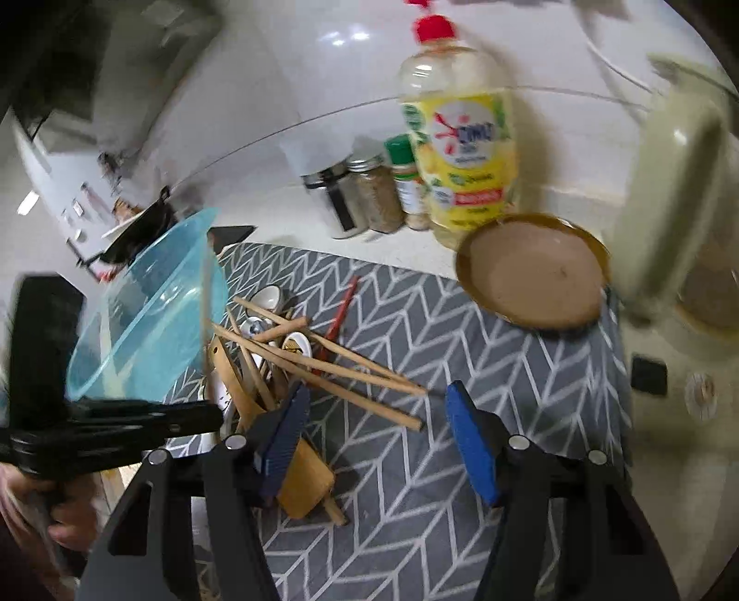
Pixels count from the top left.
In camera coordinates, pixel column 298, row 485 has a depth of 15.9 centimeters.
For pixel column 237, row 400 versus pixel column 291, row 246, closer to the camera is pixel column 237, row 400.
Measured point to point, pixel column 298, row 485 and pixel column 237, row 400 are 9.3 centimeters apart.
